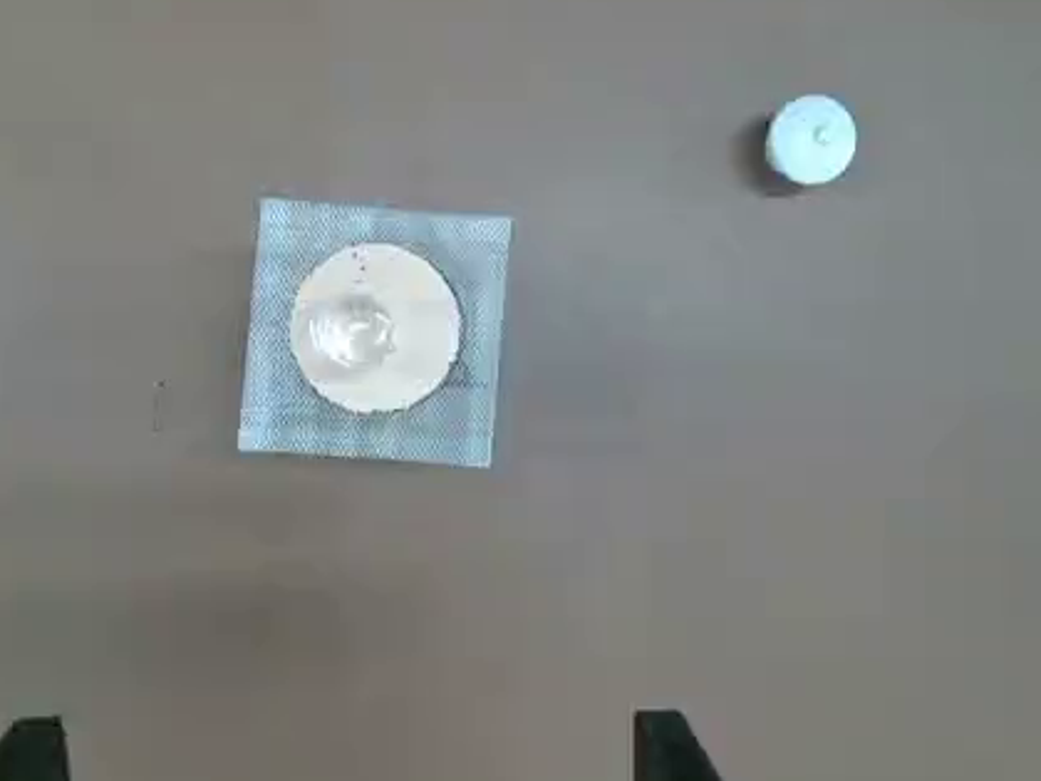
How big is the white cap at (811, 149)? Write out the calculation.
Actual size ≈ 5.2 cm
Opposite edges: (811, 95), (811, 184)
Apparent size = 184 − 95 = 89 px
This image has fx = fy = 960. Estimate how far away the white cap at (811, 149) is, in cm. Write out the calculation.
Distance = focal length × actual size ÷ apparent size = 960 × 5.2 ÷ 89 = 56.1 cm
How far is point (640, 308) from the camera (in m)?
0.60
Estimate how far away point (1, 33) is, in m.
0.60
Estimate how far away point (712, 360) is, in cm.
60.2
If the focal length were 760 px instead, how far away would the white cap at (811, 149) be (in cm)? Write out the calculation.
Distance = focal length × actual size ÷ apparent size = 760 × 5.2 ÷ 89 = 44.4 cm
